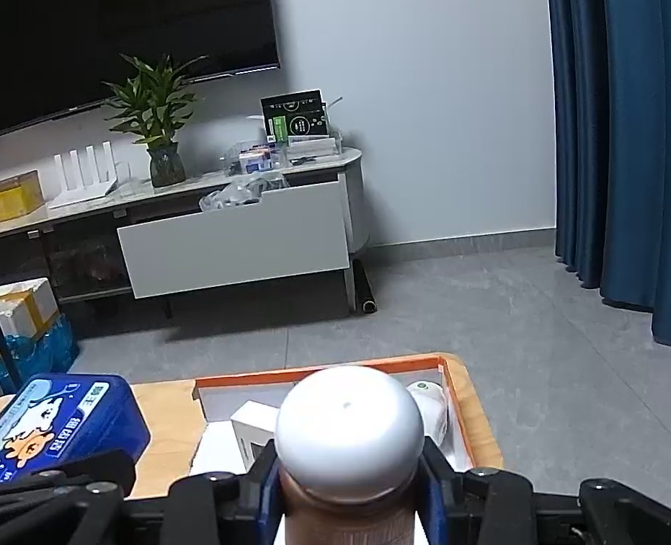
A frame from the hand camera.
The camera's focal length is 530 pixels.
### Determine the distance from the brown bottle at pixel [349, 537] to the surface at [641, 476]. (in meters)
0.92 m or so.

### Work out whether the surface at [210, 10] or the brown bottle at pixel [349, 537] is the more distant one.
Looks like the surface at [210, 10].

### Distance of the surface at [483, 120] relative to the surface at [563, 143] (meters)?
roughly 0.29 m

### Which is at less depth: the surface at [3, 241] or the surface at [641, 476]?
It looks like the surface at [641, 476] is nearer.

### which is nearer, the surface at [483, 120] or the surface at [135, 250]
The surface at [135, 250] sits closer.

